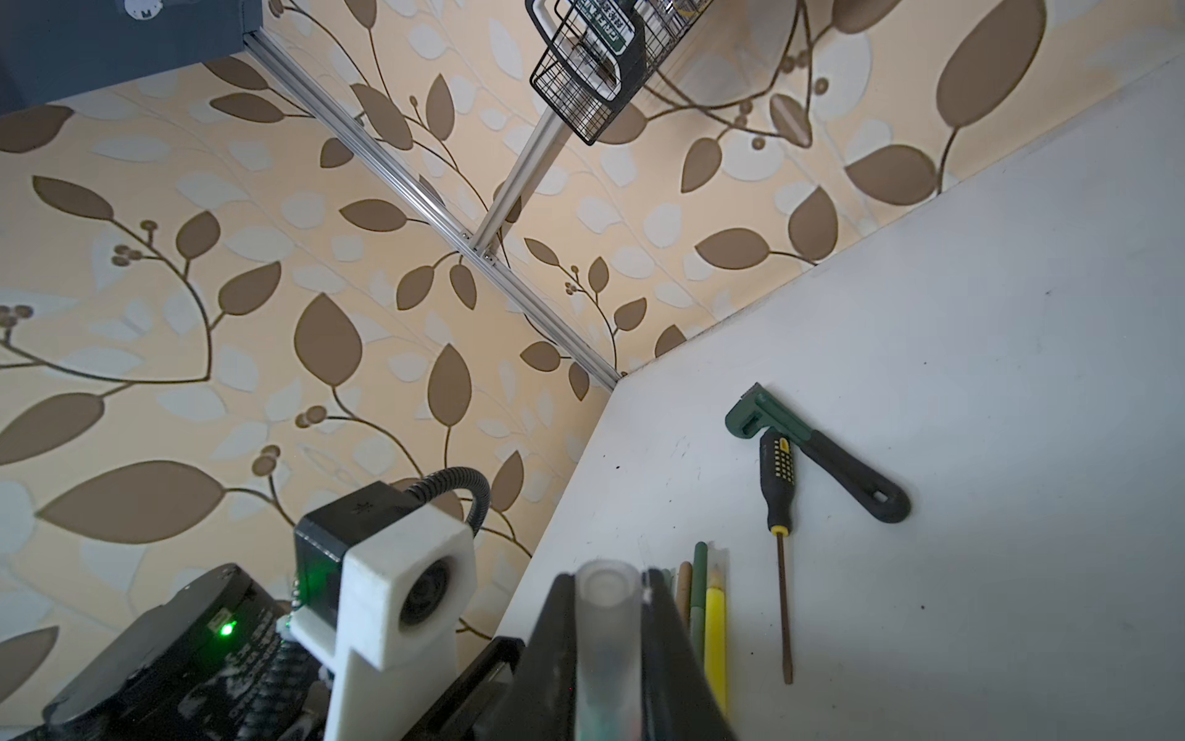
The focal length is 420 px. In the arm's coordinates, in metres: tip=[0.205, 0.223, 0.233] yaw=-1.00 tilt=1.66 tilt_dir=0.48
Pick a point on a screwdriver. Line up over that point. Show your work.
Screwdriver: pixel (778, 514)
Going straight down, the gripper lands at: (603, 596)
Gap right in the image: about -0.008 m (measured parallel to the ground, though from here the point appears right of the landing spot)
Gap up in the image: about 0.212 m
Image right, in the arm's axes = (cos(yaw), sin(yaw)) = (cos(-1.00), sin(-1.00)) = (0.540, -0.841)
Image up, in the arm's axes = (-sin(yaw), cos(yaw)) = (0.841, 0.540)
Move = gap right * image right + gap up * image up = -0.008 * (0.540, -0.841) + 0.212 * (0.841, 0.540) = (0.174, 0.121) m
Goal = tip + move = (0.205, 0.223) + (0.174, 0.121) = (0.379, 0.344) m
Length of the move = sqrt(0.174^2 + 0.121^2) = 0.212 m
Already lined up (within 0.02 m)? 0.212 >= 0.02, so no
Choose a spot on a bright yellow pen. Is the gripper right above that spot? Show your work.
Bright yellow pen: pixel (714, 636)
Going straight down, the gripper lands at: (603, 596)
Gap right in the image: about -0.099 m (measured parallel to the ground, though from here the point appears right of the landing spot)
Gap up in the image: about 0.163 m (measured parallel to the ground, though from here the point appears below the landing spot)
Image right, in the arm's axes = (cos(yaw), sin(yaw)) = (cos(-1.00), sin(-1.00)) = (0.540, -0.841)
Image up, in the arm's axes = (-sin(yaw), cos(yaw)) = (0.841, 0.540)
Move = gap right * image right + gap up * image up = -0.099 * (0.540, -0.841) + 0.163 * (0.841, 0.540) = (0.084, 0.171) m
Goal = tip + move = (0.205, 0.223) + (0.084, 0.171) = (0.289, 0.394) m
Length of the move = sqrt(0.084^2 + 0.171^2) = 0.191 m
Lined up (within 0.02 m)? 0.191 >= 0.02, so no
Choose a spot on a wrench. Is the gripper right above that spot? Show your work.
Wrench: pixel (821, 458)
Going straight down, the gripper lands at: (603, 596)
Gap right in the image: about 0.047 m
Gap up in the image: about 0.230 m
Image right, in the arm's axes = (cos(yaw), sin(yaw)) = (cos(-1.00), sin(-1.00)) = (0.540, -0.841)
Image up, in the arm's axes = (-sin(yaw), cos(yaw)) = (0.841, 0.540)
Move = gap right * image right + gap up * image up = 0.047 * (0.540, -0.841) + 0.230 * (0.841, 0.540) = (0.219, 0.085) m
Goal = tip + move = (0.205, 0.223) + (0.219, 0.085) = (0.424, 0.308) m
Length of the move = sqrt(0.219^2 + 0.085^2) = 0.235 m
Lined up (within 0.02 m)? 0.235 >= 0.02, so no
